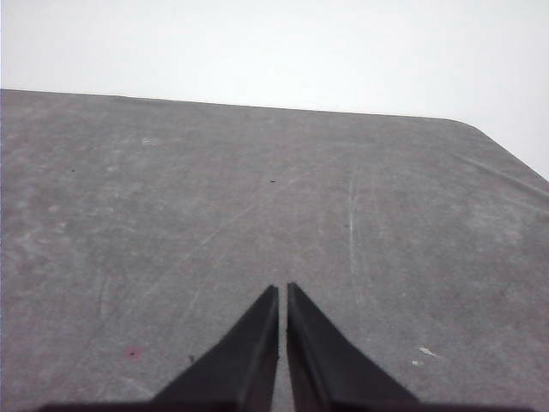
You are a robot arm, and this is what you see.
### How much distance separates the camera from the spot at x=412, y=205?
Roughly 440 millimetres

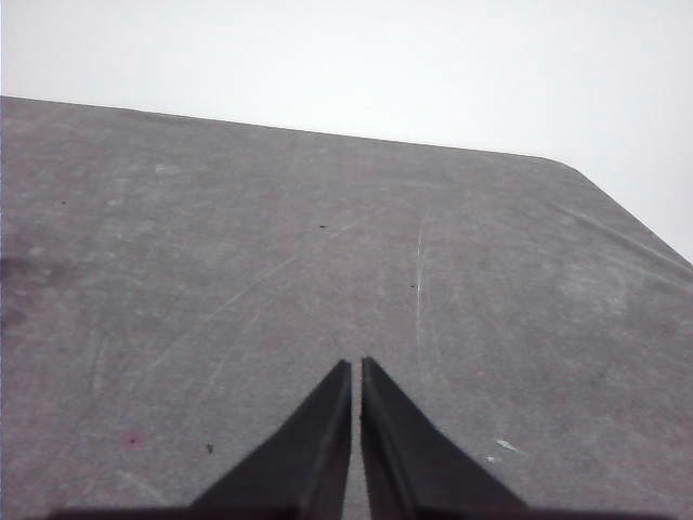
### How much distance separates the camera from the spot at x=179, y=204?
Roughly 455 millimetres

